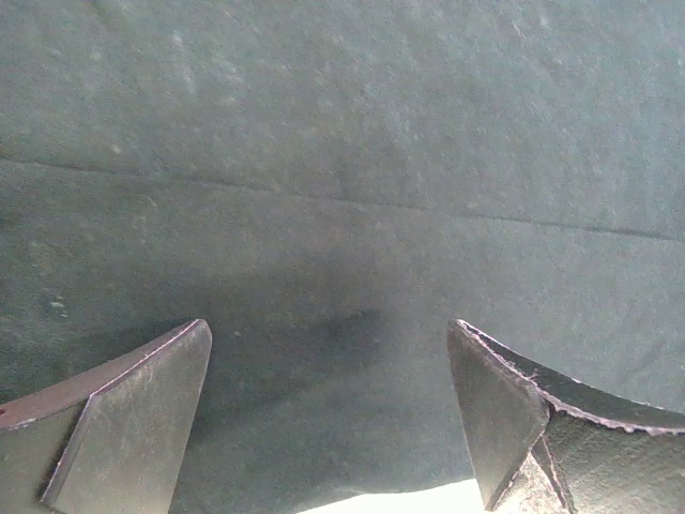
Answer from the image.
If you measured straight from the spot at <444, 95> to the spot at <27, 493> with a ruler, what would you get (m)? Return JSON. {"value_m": 0.179}
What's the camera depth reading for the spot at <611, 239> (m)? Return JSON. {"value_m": 0.221}
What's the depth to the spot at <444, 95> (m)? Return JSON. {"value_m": 0.176}
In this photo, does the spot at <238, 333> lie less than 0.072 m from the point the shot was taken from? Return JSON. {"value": false}
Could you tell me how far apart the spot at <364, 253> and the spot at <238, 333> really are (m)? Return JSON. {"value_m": 0.060}
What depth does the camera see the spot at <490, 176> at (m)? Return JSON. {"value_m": 0.190}
